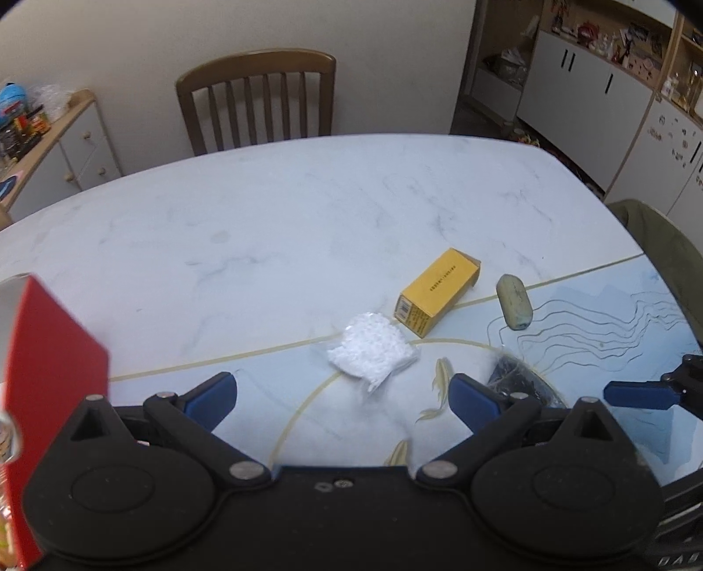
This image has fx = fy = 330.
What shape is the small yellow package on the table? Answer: a rectangular box
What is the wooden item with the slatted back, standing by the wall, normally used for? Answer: sitting on
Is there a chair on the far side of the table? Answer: yes, a wooden one
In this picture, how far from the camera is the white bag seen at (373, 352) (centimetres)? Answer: 21.6 cm
